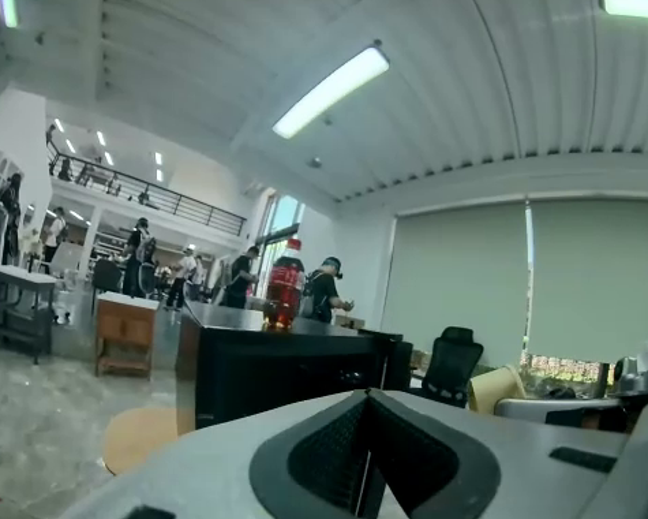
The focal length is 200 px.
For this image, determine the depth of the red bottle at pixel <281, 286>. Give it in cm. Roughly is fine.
~36 centimeters
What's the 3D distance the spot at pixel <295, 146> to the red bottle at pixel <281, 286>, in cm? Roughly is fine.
~263 centimeters
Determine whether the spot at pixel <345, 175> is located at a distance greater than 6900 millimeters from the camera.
no
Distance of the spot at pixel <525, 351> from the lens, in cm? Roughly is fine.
~127 centimeters
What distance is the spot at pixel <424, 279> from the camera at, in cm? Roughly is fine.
~234 centimeters
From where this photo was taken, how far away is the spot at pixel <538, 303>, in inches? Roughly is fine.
~52 inches
